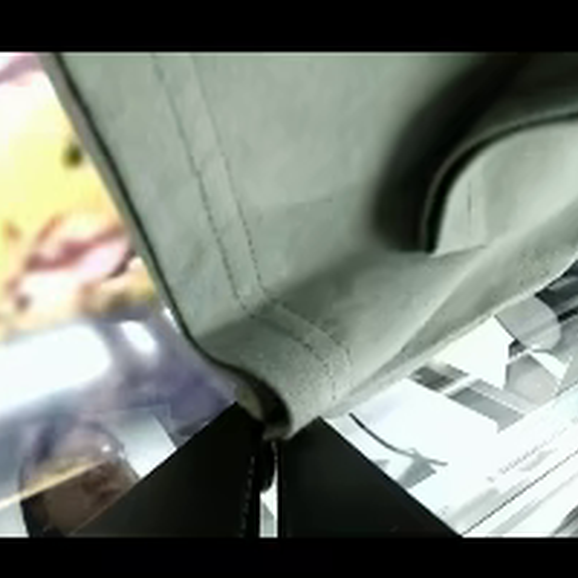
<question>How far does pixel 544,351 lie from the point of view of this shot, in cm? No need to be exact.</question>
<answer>33</answer>
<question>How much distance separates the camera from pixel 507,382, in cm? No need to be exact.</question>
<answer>32</answer>
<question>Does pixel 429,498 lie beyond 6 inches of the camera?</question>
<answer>Yes.</answer>
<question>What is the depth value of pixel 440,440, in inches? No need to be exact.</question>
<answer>12</answer>
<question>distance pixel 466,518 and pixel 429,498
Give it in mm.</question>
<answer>62</answer>
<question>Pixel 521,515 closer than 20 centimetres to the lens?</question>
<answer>No.</answer>
